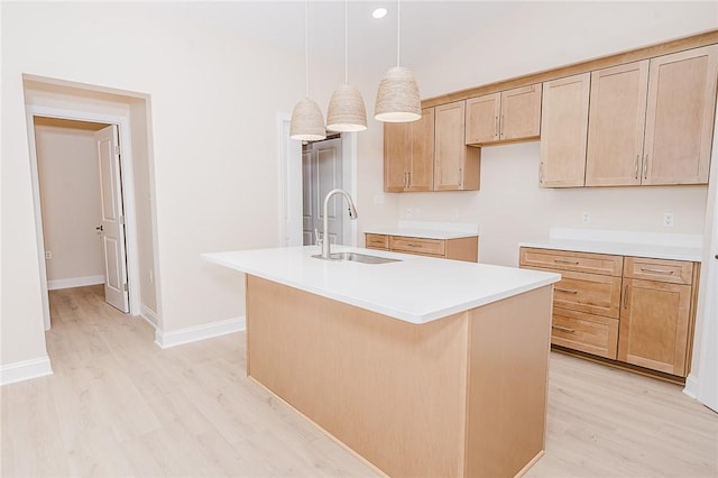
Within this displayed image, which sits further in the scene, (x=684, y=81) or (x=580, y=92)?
(x=580, y=92)

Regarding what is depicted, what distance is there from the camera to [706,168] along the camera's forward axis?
264cm

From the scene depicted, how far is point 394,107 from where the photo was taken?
194 cm

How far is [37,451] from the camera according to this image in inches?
78.4

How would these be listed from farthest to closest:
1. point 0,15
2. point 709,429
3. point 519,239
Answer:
point 519,239, point 0,15, point 709,429

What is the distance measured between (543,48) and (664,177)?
64.0 inches

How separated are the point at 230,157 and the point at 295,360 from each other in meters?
2.14

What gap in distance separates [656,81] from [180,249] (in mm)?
3903

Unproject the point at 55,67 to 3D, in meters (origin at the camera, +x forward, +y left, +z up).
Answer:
(2.78, 2.13, 1.20)

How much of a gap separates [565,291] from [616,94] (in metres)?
1.54

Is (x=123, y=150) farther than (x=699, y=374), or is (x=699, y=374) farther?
(x=123, y=150)

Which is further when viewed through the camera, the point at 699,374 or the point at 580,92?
the point at 580,92

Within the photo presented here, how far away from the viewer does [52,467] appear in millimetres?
1874

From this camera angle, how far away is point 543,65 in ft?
12.0

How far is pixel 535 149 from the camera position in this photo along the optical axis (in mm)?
3771

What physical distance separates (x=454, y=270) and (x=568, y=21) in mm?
2835

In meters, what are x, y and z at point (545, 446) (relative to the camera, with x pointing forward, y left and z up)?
(2.01, -0.95, -1.05)

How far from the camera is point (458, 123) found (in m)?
4.10

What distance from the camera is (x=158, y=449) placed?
2016mm

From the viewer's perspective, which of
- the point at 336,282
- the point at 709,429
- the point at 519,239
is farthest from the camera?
the point at 519,239

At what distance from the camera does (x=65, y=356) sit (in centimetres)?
317

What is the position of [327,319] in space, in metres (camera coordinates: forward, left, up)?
(2.06, 0.17, -0.42)

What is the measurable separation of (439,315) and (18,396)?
2821 millimetres
